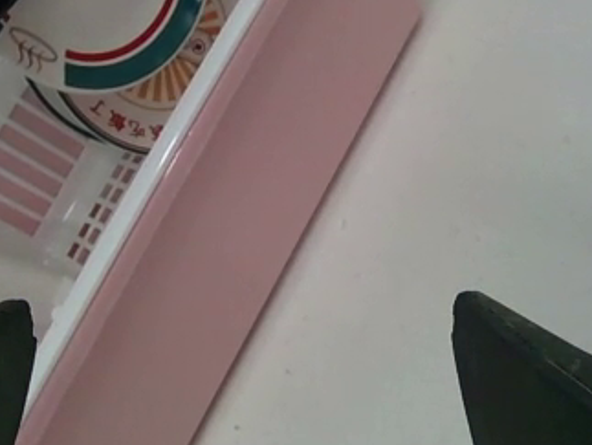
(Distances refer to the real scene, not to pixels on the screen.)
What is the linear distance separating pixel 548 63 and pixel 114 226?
273 millimetres

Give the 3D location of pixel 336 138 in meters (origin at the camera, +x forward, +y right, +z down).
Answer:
(0.477, 0.026, -0.055)

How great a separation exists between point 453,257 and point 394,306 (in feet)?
0.15

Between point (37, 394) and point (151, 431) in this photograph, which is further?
point (151, 431)

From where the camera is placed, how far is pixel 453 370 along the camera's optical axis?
387 mm

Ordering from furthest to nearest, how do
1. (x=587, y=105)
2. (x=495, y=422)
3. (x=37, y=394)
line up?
1. (x=587, y=105)
2. (x=37, y=394)
3. (x=495, y=422)

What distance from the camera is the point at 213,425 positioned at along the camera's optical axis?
467 mm

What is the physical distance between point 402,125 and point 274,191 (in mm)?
103

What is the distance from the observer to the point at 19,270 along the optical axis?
0.54 metres

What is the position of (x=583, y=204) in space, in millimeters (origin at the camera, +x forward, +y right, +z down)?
(385, 151, -10)

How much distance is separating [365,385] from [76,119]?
264 millimetres

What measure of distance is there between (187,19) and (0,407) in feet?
1.32

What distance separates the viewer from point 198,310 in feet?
1.40

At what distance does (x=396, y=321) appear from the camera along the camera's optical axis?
421 mm

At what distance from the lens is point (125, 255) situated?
1.190 feet

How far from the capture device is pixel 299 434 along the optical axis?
1.394 ft

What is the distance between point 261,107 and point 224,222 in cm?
7.0

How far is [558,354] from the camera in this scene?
0.11 m

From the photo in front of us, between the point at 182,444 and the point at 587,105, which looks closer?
the point at 587,105

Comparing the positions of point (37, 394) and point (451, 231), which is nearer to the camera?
point (37, 394)

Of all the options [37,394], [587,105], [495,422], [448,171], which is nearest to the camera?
[495,422]

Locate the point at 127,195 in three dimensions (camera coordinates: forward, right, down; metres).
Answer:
(0.371, -0.087, -0.014)

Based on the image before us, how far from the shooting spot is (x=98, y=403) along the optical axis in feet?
1.28
